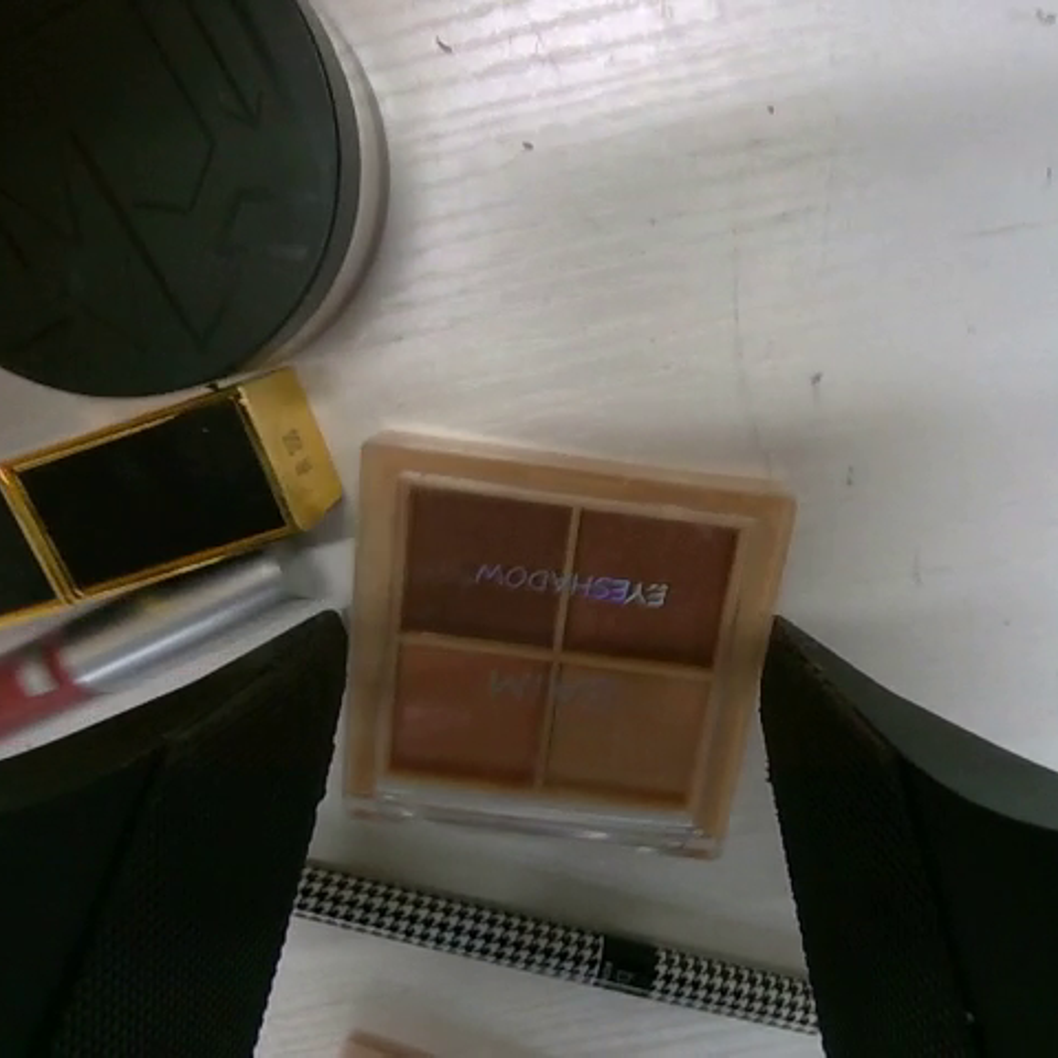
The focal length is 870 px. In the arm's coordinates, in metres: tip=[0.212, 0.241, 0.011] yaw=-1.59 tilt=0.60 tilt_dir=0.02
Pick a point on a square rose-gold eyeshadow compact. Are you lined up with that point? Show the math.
Square rose-gold eyeshadow compact: at (563, 640)
Going straight down, the gripper lands at: (552, 638)
Error right in the picture ≈ 0.002 m
Error up in the picture ≈ 0.002 m
Picture right, in the arm's axes = (cos(yaw), sin(yaw)) = (cos(-1.59), sin(-1.59)) = (-0.019, -1.000)
Picture up, in the arm's axes = (-sin(yaw), cos(yaw)) = (1.000, -0.019)
Move = error right * picture right + error up * picture up = 0.002 * (-0.019, -1.000) + 0.002 * (1.000, -0.019) = (0.002, -0.002) m
New position = tip + move = (0.212, 0.241) + (0.002, -0.002) = (0.214, 0.239) m
Length of the move = sqrt(0.002^2 + (-0.002)^2) = 0.003 m
Lined up (within 0.02 m)? 0.003 < 0.02, so yes
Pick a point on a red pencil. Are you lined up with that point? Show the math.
Red pencil: at (16, 695)
Going straight down, the gripper lands at: (552, 638)
Error right in the picture ≈ -0.090 m
Error up in the picture ≈ -0.009 m
Picture right, in the arm's axes = (cos(yaw), sin(yaw)) = (cos(-1.59), sin(-1.59)) = (-0.019, -1.000)
Picture up, in the arm's axes = (-sin(yaw), cos(yaw)) = (1.000, -0.019)
Move = error right * picture right + error up * picture up = -0.090 * (-0.019, -1.000) + (-0.009) * (1.000, -0.019) = (-0.007, 0.090) m
New position = tip + move = (0.212, 0.241) + (-0.007, 0.090) = (0.205, 0.331) m
Length of the move = sqrt((-0.007)^2 + 0.090^2) = 0.090 m
Lined up (within 0.02 m)? 0.090 >= 0.02, so no
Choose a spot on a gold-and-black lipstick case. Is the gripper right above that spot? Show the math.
Gold-and-black lipstick case: at (106, 519)
Going straight down, the gripper lands at: (552, 638)
Error right in the picture ≈ -0.062 m
Error up in the picture ≈ 0.026 m
Picture right, in the arm's axes = (cos(yaw), sin(yaw)) = (cos(-1.59), sin(-1.59)) = (-0.019, -1.000)
Picture up, in the arm's axes = (-sin(yaw), cos(yaw)) = (1.000, -0.019)
Move = error right * picture right + error up * picture up = -0.062 * (-0.019, -1.000) + 0.026 * (1.000, -0.019) = (0.027, 0.062) m
New position = tip + move = (0.212, 0.241) + (0.027, 0.062) = (0.239, 0.303) m
Length of the move = sqrt(0.027^2 + 0.062^2) = 0.068 m
Lined up (within 0.02 m)? 0.068 >= 0.02, so no
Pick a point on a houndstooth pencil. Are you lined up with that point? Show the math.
Houndstooth pencil: at (569, 951)
Going straight down, the gripper lands at: (552, 638)
Error right in the picture ≈ 0.003 m
Error up in the picture ≈ -0.066 m
Picture right, in the arm's axes = (cos(yaw), sin(yaw)) = (cos(-1.59), sin(-1.59)) = (-0.019, -1.000)
Picture up, in the arm's axes = (-sin(yaw), cos(yaw)) = (1.000, -0.019)
Move = error right * picture right + error up * picture up = 0.003 * (-0.019, -1.000) + (-0.066) * (1.000, -0.019) = (-0.066, -0.002) m
New position = tip + move = (0.212, 0.241) + (-0.066, -0.002) = (0.146, 0.239) m
Length of the move = sqrt((-0.066)^2 + (-0.002)^2) = 0.066 m
Lined up (within 0.02 m)? 0.066 >= 0.02, so no
